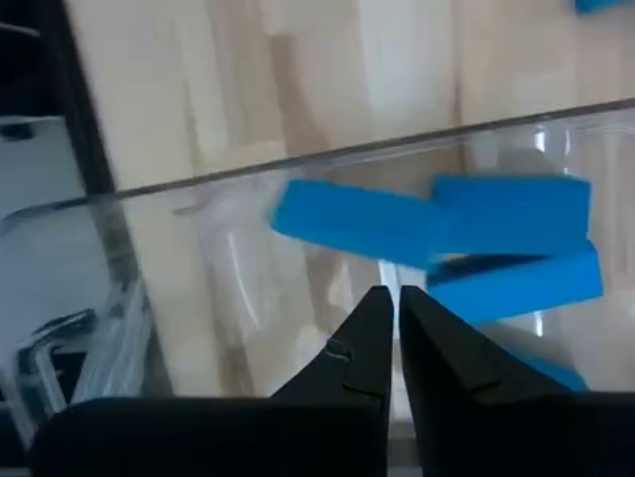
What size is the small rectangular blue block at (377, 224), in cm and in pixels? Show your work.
Actual size ≈ 7.1 cm
Opposite edges: (280, 203), (436, 237)
Apparent size = sqrt((436 - 280)^2 + (237 - 203)^2) = 160 px
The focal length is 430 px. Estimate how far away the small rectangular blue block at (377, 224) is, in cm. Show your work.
Depth = focal length * actual size / apparent size = 430 * 7.1 / 160 = 19.1 cm
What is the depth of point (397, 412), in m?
0.239
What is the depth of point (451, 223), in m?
0.176
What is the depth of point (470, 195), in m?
0.171
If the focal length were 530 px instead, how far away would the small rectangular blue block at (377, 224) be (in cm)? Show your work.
Depth = focal length * actual size / apparent size = 530 * 7.1 / 160 = 23.5 cm
